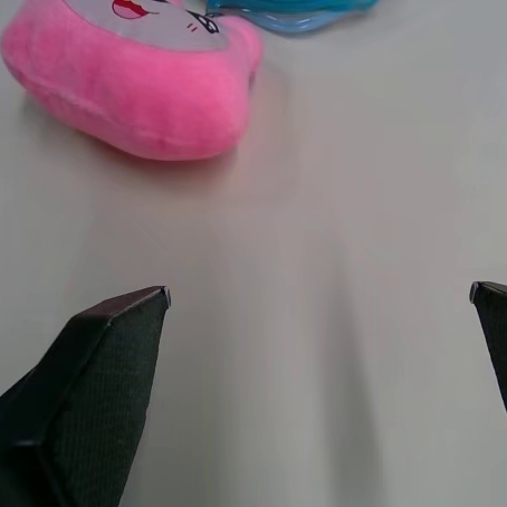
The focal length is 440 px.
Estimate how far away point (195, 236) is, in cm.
18.1
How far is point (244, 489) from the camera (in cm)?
13.5
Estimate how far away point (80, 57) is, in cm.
16.1
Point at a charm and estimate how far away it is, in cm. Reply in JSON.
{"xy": [133, 78], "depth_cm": 15.9}
